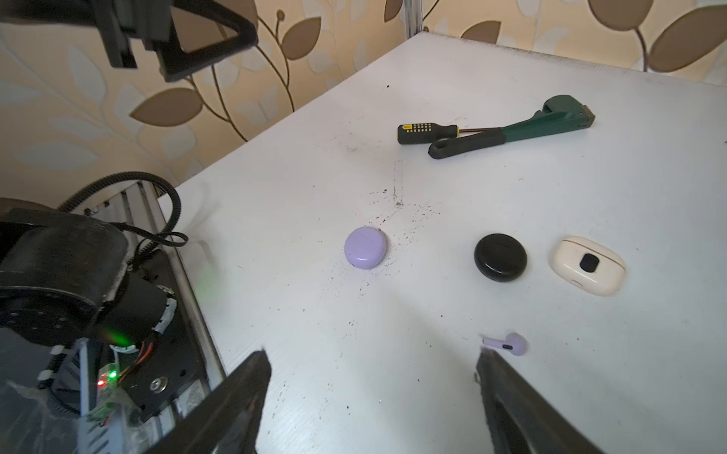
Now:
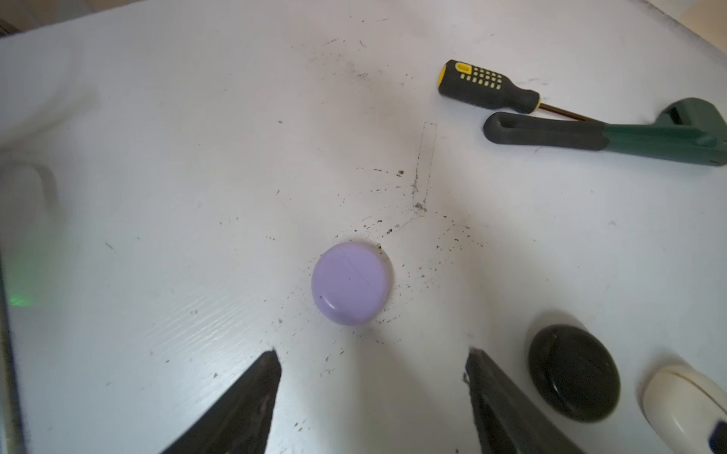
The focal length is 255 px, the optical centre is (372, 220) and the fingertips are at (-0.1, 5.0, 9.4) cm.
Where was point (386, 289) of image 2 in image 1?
[386, 247]
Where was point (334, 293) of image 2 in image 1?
[356, 251]
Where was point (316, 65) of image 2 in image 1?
[328, 152]
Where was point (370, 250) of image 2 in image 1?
[372, 228]
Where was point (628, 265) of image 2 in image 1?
[533, 198]
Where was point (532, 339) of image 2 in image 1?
[478, 251]
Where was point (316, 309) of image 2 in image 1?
[349, 266]
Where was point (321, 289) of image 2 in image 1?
[349, 250]
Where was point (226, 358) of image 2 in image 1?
[307, 301]
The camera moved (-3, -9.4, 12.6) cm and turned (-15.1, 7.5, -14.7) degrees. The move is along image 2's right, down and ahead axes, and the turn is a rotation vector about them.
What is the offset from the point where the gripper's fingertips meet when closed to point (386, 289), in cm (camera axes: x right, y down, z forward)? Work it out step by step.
In image 1: (386, 247)
Lens distortion: small
With the camera's turn undone = (386, 247) rotated by (15.1, -7.5, 14.7) degrees = (354, 178)
Shift in y = 178 - 289 = -111 px
Pixels from centre = 178 - 220 = -42 px
Depth = (focal length * move down - pixels from centre * move ahead) / shift = (255 * (-9.4) - (-42) * 12.6) / (-111) = (-2397 - (-529.2)) / (-111) = -1867.8 / (-111) = 16.8 cm
Right of the camera ~ 0.9 cm
Down from the camera ~ 4.3 cm
Offset = (right, down, depth) - fingertips = (0.9, 4.3, 16.8) - (-0.1, 5.0, 9.4) = (1.0, -0.7, 7.4) cm
Between the fingers? no
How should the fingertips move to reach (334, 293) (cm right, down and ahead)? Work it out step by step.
In image 1: (356, 251)
Lens distortion: small
With the camera's turn undone = (356, 251) rotated by (15.1, -7.5, 14.7) degrees = (323, 174)
Shift in y = 174 - 293 = -119 px
Pixels from centre = 174 - 220 = -46 px
Depth = (focal length * move down - pixels from centre * move ahead) / shift = (255 * (-9.4) - (-46) * 12.6) / (-119) = (-2397 - (-579.6)) / (-119) = -1817.4 / (-119) = 15.3 cm
Right of the camera ~ -2.3 cm
Down from the camera ~ 4.1 cm
Offset = (right, down, depth) - fingertips = (-2.3, 4.1, 15.3) - (-0.1, 5.0, 9.4) = (-2.2, -0.9, 5.9) cm
Between the fingers? no
